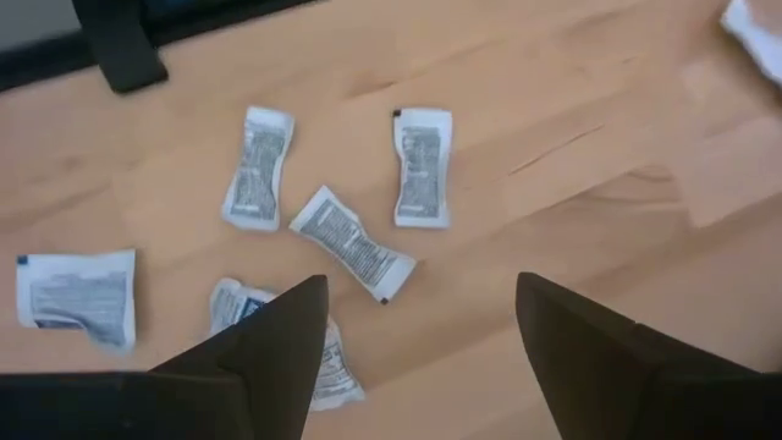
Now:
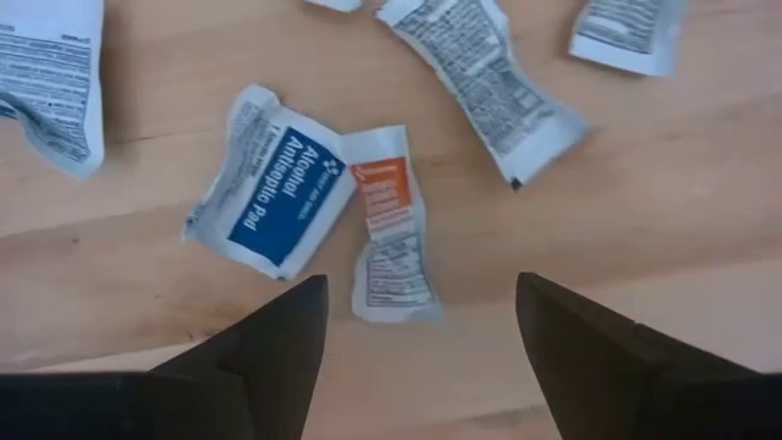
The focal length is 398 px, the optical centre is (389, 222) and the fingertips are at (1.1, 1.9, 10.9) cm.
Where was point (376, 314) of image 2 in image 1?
[322, 404]
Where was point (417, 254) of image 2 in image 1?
[338, 356]
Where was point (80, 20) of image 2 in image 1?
[119, 263]
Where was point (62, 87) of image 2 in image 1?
[109, 303]
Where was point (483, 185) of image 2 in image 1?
[368, 306]
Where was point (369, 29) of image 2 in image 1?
[286, 236]
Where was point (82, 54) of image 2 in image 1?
[121, 281]
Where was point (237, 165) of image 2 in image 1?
[219, 325]
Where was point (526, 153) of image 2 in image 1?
[386, 283]
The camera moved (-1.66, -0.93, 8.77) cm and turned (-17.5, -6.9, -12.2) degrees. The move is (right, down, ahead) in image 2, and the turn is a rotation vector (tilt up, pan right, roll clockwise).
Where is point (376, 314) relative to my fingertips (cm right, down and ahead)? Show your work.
Same point in image 1: (322, 404)
Lens distortion: small
Corrected for the turn = (322, 404) rotated by (17.5, 6.9, 12.2) degrees = (353, 259)
Disparity in y = 259 - 314 = -55 px
Pixels from centre = 259 - 222 = 37 px
Depth = (focal length · move down - pixels from centre · move ahead) / disparity = (398 · (-0.93) - 37 · 8.77) / (-55) = (-370.14 - 324.49) / (-55) = -694.63 / (-55) = 12.6 cm
Right of the camera = (x - centre x) · depth / focal length = (376 - 389) · 12.6 / 398 = -0.4 cm
Down from the camera = (y - centre y) · depth / focal length = (314 - 222) · 12.6 / 398 = 2.9 cm
From the fingertips = (right, down, depth) - fingertips = (-0.4, 2.9, 12.6) - (1.1, 1.9, 10.9) = (-1.5, 1.0, 1.7) cm
Between the fingers? maybe
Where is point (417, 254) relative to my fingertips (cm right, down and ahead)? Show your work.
Same point in image 1: (338, 356)
Lens distortion: small
Corrected for the turn = (338, 356) rotated by (17.5, 6.9, 12.2) degrees = (375, 222)
Disparity in x = 375 - 417 = -42 px
Pixels from centre = 375 - 389 = -14 px
Depth = (focal length · move right - pixels from centre · move ahead) / disparity = (398 · (-1.66) - (-14) · 8.77) / (-42) = (-660.68 - (-122.78)) / (-42) = -537.9 / (-42) = 12.8 cm
Right of the camera = (x - centre x) · depth / focal length = (417 - 389) · 12.8 / 398 = 0.9 cm
Down from the camera = (y - centre y) · depth / focal length = (254 - 222) · 12.8 / 398 = 1.0 cm
From the fingertips = (right, down, depth) - fingertips = (0.9, 1.0, 12.8) - (1.1, 1.9, 10.9) = (-0.2, -0.9, 1.9) cm
Between the fingers? no
